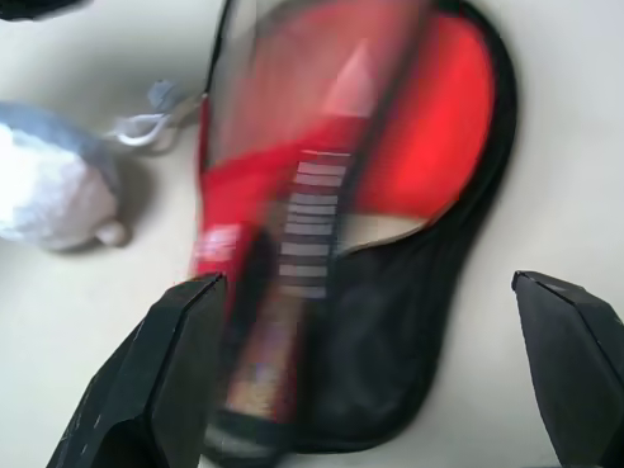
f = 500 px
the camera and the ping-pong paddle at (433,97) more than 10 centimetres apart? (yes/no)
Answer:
yes
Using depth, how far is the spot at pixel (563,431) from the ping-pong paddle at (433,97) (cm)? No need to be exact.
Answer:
19 centimetres
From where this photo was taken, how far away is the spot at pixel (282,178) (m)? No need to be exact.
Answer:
0.22 metres
